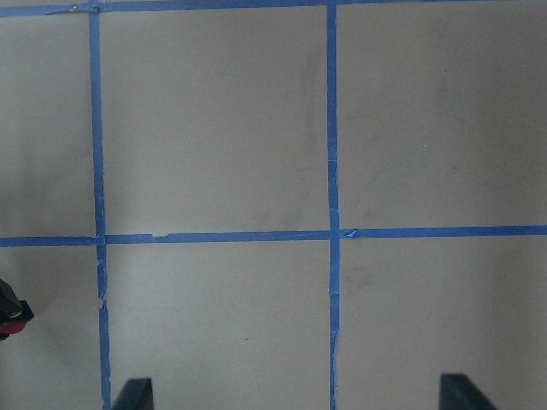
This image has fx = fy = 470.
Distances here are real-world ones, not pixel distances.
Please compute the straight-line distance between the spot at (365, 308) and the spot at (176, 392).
Looks like 21.8 cm.
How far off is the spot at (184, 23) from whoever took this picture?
About 47.8 cm.
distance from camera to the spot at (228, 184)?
Close to 48.5 cm.
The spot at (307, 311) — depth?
About 49.0 cm.
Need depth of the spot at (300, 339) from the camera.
49.1 cm or so.
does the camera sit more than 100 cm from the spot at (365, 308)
no
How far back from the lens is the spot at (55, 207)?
48.2 cm from the camera.
